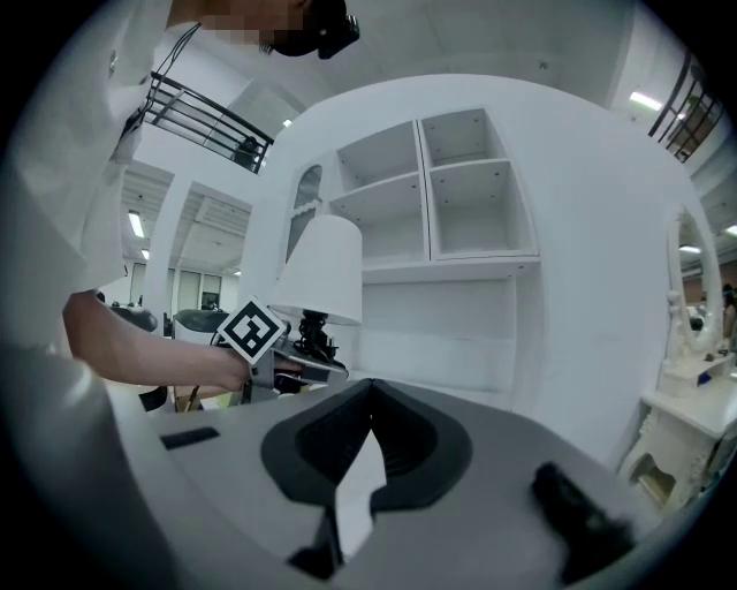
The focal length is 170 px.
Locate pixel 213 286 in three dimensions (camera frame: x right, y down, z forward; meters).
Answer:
(-4.418, -0.210, 3.926)

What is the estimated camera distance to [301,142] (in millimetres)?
1455

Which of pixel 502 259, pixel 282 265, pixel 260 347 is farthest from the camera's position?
pixel 282 265

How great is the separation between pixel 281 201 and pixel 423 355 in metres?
1.705

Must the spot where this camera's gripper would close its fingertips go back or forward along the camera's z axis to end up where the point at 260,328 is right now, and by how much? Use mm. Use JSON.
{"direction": "forward", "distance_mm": 81}

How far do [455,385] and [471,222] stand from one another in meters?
0.655

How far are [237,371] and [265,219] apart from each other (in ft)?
6.030

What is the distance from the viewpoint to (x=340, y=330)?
2.480 ft

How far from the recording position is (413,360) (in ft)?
2.278

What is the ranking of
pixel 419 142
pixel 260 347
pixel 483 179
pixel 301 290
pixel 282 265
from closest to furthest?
pixel 260 347, pixel 301 290, pixel 483 179, pixel 419 142, pixel 282 265

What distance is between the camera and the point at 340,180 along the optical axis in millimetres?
766

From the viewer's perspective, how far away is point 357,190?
0.621 m

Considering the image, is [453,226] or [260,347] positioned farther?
[453,226]

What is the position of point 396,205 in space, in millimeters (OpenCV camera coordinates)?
(113, -382, 702)

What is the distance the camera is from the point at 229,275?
414.9 cm

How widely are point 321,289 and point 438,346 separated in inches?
22.75

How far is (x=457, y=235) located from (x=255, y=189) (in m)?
2.584

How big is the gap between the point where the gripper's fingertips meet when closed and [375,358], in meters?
0.717

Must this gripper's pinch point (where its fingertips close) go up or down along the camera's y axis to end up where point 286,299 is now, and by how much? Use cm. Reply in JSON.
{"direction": "up", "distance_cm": 4.6}

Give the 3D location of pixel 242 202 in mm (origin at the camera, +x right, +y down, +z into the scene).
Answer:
(-1655, -1184, 1798)

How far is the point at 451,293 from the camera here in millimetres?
649

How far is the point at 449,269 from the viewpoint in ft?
1.593

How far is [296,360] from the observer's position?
0.697 feet

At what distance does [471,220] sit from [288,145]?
2289 mm

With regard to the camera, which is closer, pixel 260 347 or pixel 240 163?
pixel 260 347

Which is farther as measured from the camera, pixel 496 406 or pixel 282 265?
pixel 282 265

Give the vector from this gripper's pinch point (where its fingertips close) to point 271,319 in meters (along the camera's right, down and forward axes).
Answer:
(-0.115, -0.021, 0.089)
